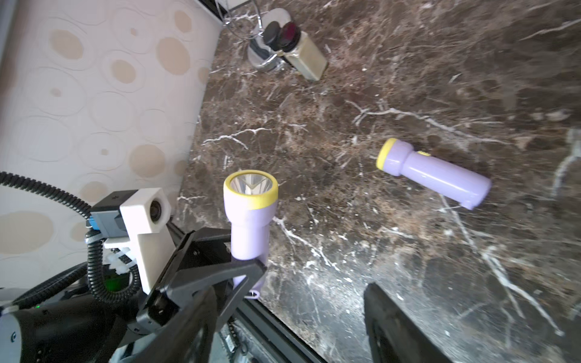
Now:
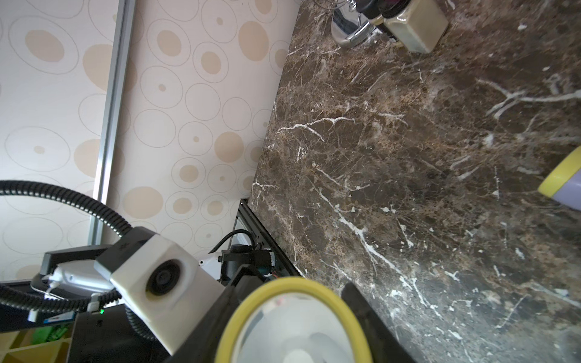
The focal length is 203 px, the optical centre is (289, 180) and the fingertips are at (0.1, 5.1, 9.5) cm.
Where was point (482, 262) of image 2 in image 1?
[358, 222]
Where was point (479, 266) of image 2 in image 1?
[356, 225]
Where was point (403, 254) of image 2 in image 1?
[312, 230]
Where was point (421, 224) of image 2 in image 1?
[322, 204]
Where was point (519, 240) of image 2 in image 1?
[374, 202]
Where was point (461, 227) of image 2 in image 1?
[345, 201]
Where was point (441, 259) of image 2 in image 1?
[336, 227]
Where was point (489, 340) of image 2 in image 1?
[366, 275]
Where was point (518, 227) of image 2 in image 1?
[373, 194]
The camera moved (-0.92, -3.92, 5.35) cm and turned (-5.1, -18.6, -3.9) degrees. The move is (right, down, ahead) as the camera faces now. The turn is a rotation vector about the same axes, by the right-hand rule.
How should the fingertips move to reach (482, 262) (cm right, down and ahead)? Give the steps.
Same point in image 1: (358, 222)
Lens distortion: small
Corrected for the turn = (358, 222) rotated by (5.1, 18.6, 3.9) degrees = (439, 217)
Parallax in y = 217 - 262 = -45 px
Pixels from centre = 217 - 180 = 37 px
Depth = (focal length * move down - pixels from centre * move ahead) / parallax = (203 * (-3.92) - 37 * 5.35) / (-45) = (-795.76 - 197.95) / (-45) = -993.71 / (-45) = 22.1 cm
Right of the camera: about 21.1 cm
Down from the camera: about 8.4 cm
From the fingertips = (right, down, depth) - fingertips = (21.1, 8.4, 22.1) - (0.1, 5.1, 9.5) = (21.0, 3.3, 12.6) cm
Between the fingers? no
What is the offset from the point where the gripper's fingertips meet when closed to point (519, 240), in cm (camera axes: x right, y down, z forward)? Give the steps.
Same point in image 1: (374, 202)
Lens distortion: small
Corrected for the turn = (374, 202) rotated by (5.1, 18.6, 3.9) degrees = (465, 196)
Parallax in x = 465 - 519 = -54 px
Pixels from centre = 465 - 289 = 176 px
Depth = (focal length * move right - pixels from centre * move ahead) / parallax = (203 * (-0.92) - 176 * 5.35) / (-54) = (-186.76 - 941.6) / (-54) = -1128.36 / (-54) = 20.9 cm
Right of the camera: about 23.8 cm
Down from the camera: about 5.8 cm
From the fingertips = (right, down, depth) - fingertips = (23.8, 5.8, 20.9) - (0.1, 5.1, 9.5) = (23.7, 0.7, 11.4) cm
Between the fingers? no
